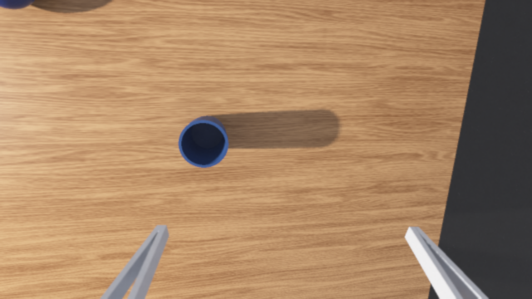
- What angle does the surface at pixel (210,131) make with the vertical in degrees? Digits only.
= 90
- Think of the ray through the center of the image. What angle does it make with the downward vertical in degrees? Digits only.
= 17
